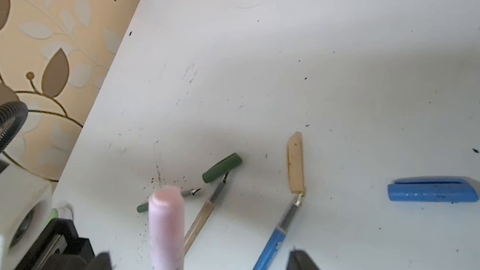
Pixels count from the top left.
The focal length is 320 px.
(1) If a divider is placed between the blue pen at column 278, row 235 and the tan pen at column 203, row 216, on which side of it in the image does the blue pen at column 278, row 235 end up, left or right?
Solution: Right.
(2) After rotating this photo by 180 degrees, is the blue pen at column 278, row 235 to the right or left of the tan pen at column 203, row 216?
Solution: Left.
